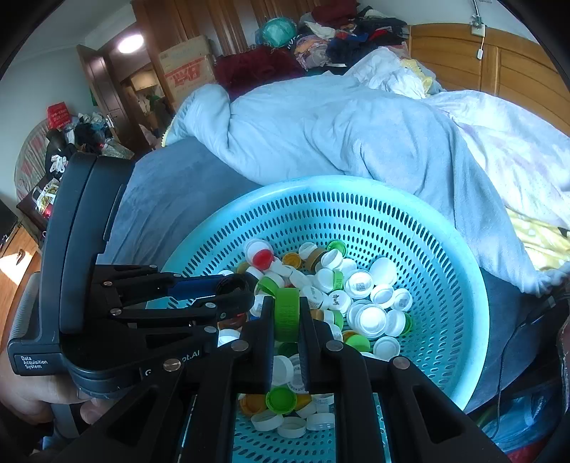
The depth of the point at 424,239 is 0.212m.
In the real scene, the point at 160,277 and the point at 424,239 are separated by 0.270m, point to point.
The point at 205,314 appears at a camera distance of 0.122m.
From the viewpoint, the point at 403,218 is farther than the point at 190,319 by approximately 0.123m.
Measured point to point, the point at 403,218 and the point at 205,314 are 0.240m apart.
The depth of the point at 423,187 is 0.291m.
